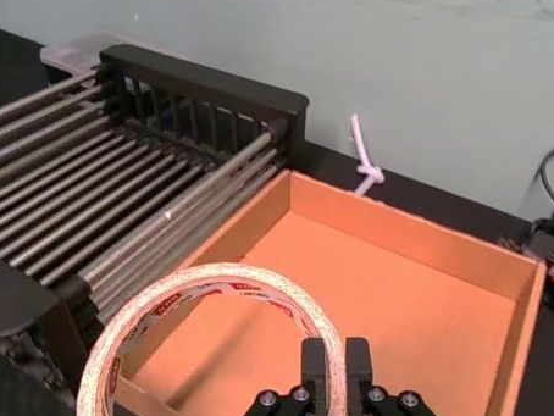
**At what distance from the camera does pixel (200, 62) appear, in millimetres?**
about 538 millimetres

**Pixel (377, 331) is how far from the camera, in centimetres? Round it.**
about 30 centimetres

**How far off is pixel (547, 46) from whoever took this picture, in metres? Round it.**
about 0.32 metres

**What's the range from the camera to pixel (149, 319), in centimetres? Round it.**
about 19 centimetres

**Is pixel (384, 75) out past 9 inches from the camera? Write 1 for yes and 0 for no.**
1

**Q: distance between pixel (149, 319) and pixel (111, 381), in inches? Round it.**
about 1 inch

